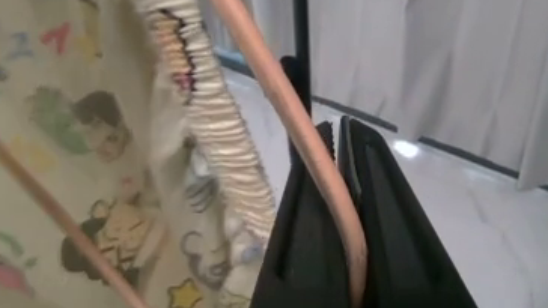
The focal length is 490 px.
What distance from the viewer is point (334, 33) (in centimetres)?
164.8

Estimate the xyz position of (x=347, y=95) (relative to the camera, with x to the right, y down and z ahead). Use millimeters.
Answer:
(266, -213, 1750)

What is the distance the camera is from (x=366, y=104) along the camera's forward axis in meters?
1.706

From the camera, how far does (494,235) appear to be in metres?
1.340

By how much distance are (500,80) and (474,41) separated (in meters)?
0.137

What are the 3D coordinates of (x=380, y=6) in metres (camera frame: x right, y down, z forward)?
(0.318, -0.441, 1.434)

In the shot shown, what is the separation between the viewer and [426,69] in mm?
1472

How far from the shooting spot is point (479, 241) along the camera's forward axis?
1.332 meters

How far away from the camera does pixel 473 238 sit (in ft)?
4.390

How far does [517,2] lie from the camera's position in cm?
122.1

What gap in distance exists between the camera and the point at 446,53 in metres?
1.426

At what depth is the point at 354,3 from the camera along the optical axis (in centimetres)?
151.4

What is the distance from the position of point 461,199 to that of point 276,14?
2.795 feet

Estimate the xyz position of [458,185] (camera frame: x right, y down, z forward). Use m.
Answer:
(0.572, 0.098, 1.483)
